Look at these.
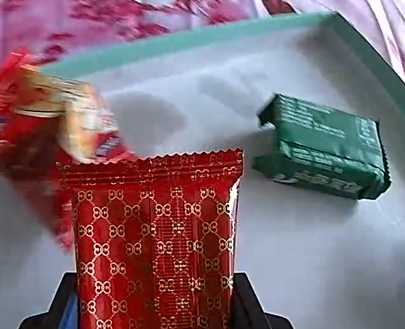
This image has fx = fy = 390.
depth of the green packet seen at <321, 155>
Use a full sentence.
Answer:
The camera sees the green packet seen at <321, 155> at a depth of 190 mm.
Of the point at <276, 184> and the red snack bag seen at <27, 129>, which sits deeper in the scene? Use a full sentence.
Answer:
Given the point at <276, 184> and the red snack bag seen at <27, 129>, the farther one from the lens is the point at <276, 184>.
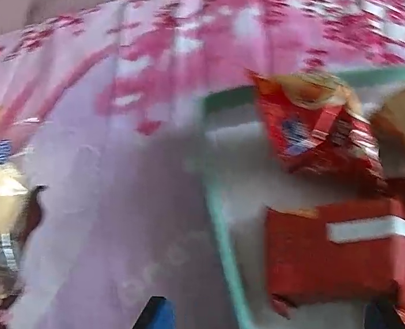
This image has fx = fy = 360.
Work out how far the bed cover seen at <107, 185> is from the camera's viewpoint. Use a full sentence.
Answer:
The image puts the bed cover seen at <107, 185> at a depth of 210 mm.
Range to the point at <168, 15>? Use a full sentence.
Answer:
As far as I can tell, the point at <168, 15> is 302 mm from the camera.
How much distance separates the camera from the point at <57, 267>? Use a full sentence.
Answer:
Measured from the camera, the point at <57, 267> is 186 mm away.
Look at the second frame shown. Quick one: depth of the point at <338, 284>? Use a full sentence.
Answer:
In camera coordinates, the point at <338, 284> has a depth of 132 mm.
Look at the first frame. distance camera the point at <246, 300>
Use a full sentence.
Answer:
The depth of the point at <246, 300> is 105 mm.
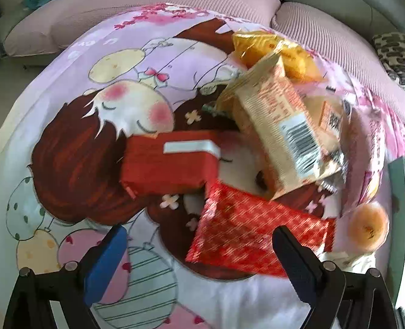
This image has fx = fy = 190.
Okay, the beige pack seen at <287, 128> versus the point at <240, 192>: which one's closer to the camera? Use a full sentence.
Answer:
Comparing how far the beige pack seen at <287, 128> and the point at <240, 192> are from the camera, the nearer is the beige pack seen at <287, 128>.
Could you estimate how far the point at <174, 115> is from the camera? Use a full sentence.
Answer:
In this image, the depth of the point at <174, 115> is roughly 160 mm.
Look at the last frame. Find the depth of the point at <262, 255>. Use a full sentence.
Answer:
The z-distance from the camera to the point at <262, 255> is 114 mm.
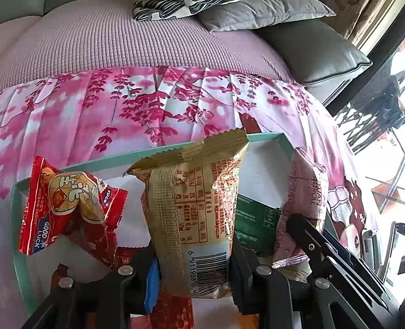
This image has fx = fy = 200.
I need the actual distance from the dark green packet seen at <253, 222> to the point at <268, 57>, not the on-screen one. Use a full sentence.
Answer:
The Euclidean distance from the dark green packet seen at <253, 222> to the point at <268, 57> measures 432 mm.
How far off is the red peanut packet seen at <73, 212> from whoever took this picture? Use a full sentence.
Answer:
The distance from the camera to the red peanut packet seen at <73, 212> comes out to 94 mm.
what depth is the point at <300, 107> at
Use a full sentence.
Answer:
Along the camera's viewing axis, the point at <300, 107> is 340 mm out.
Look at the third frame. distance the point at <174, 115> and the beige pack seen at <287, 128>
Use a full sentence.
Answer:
The point at <174, 115> and the beige pack seen at <287, 128> are 96 mm apart.
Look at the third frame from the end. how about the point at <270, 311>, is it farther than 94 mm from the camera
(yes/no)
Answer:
yes
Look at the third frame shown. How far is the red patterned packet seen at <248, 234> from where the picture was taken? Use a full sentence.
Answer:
The z-distance from the camera to the red patterned packet seen at <248, 234> is 119 mm.
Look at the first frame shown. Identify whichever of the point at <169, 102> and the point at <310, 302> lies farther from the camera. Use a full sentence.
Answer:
Given the point at <169, 102> and the point at <310, 302>, the farther one from the lens is the point at <169, 102>.
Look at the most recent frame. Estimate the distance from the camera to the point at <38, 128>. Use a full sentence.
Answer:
Along the camera's viewing axis, the point at <38, 128> is 165 mm out.
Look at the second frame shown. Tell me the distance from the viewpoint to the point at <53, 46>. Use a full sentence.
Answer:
From the lens, the point at <53, 46> is about 300 mm away.
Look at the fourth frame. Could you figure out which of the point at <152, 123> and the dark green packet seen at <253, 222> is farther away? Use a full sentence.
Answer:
Out of the point at <152, 123> and the dark green packet seen at <253, 222>, the one further from the camera is the point at <152, 123>.
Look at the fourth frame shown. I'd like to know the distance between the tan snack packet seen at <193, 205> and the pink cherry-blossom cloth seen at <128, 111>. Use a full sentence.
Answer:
As the crow flies, the tan snack packet seen at <193, 205> to the pink cherry-blossom cloth seen at <128, 111> is 173 mm.
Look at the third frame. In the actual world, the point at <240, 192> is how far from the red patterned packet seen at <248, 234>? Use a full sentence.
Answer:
Taking depth into account, the point at <240, 192> and the red patterned packet seen at <248, 234> are 31 mm apart.
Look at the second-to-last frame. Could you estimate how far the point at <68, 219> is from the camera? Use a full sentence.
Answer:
Along the camera's viewing axis, the point at <68, 219> is 114 mm out.
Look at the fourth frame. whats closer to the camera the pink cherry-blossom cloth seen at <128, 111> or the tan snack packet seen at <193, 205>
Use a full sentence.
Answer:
In the comparison between the pink cherry-blossom cloth seen at <128, 111> and the tan snack packet seen at <193, 205>, the closer to the camera is the tan snack packet.
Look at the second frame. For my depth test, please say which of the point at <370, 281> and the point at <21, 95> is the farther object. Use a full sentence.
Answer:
Seen from the camera, of the point at <370, 281> and the point at <21, 95> the further one is the point at <21, 95>.
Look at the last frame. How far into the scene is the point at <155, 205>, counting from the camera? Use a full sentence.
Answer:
The image puts the point at <155, 205> at a depth of 84 mm.
